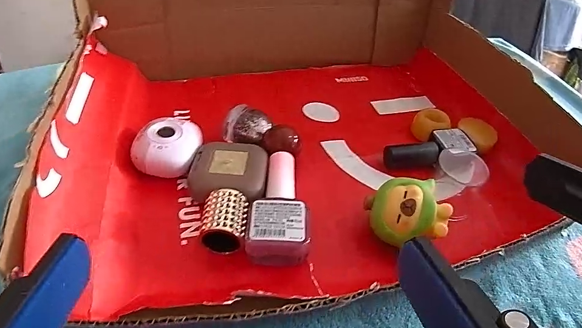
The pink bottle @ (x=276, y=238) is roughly 3.2 cm across.
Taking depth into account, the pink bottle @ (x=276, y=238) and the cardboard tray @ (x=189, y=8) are 22.8 cm apart.
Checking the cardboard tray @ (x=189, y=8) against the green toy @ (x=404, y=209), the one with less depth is the green toy.
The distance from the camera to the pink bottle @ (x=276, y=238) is 19.0 cm.
